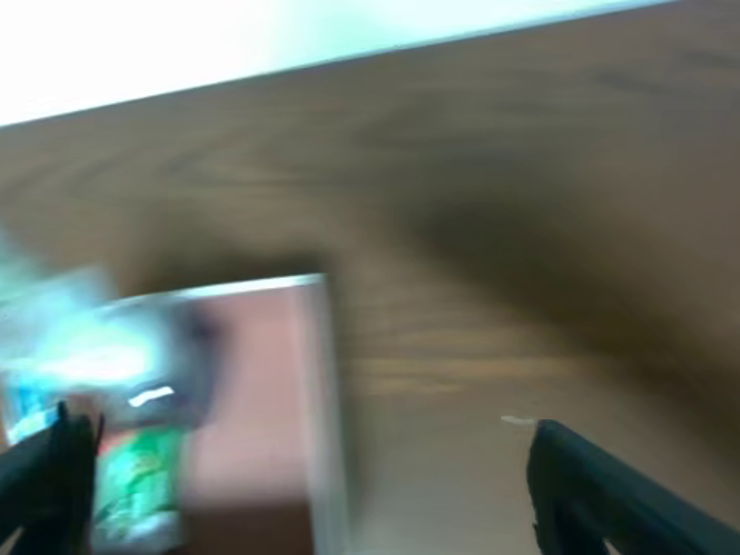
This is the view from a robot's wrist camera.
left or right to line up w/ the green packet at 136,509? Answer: left
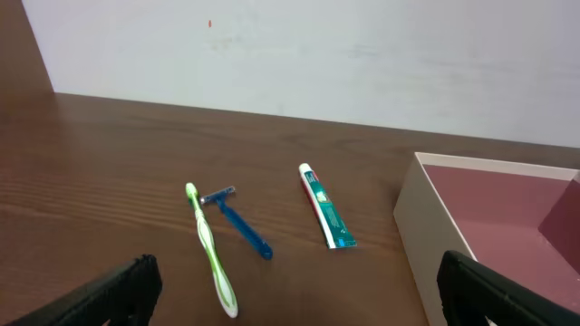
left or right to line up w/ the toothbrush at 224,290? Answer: left
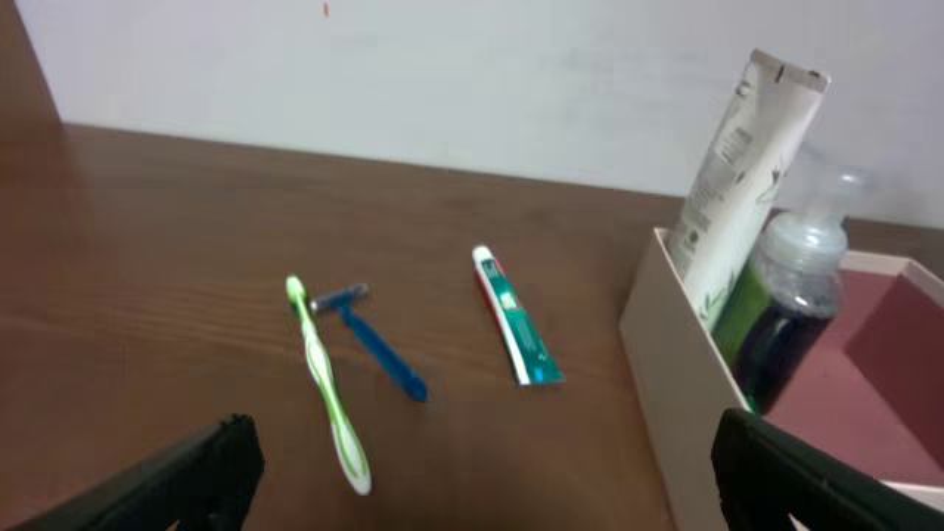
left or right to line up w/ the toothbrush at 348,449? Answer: left
